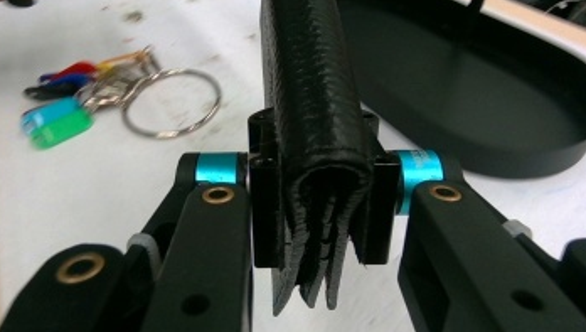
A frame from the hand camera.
point x=66, y=223 distance from lens = 9 inches
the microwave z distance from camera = Not in the image
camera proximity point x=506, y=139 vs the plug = Plug not found
closer one (point x=132, y=24, the wallet) = The wallet
